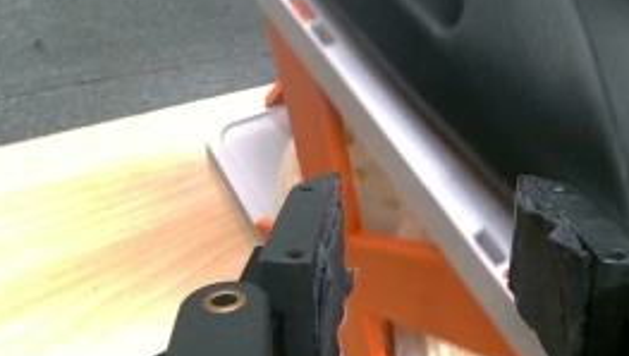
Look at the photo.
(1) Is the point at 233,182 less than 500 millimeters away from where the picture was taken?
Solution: Yes
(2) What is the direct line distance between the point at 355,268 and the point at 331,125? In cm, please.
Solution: 5.5 centimeters
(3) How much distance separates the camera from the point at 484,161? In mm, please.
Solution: 132 millimeters
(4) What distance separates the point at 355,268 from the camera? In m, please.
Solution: 0.193 meters
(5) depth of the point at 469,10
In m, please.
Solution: 0.130 meters
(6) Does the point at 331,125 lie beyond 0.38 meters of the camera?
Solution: No
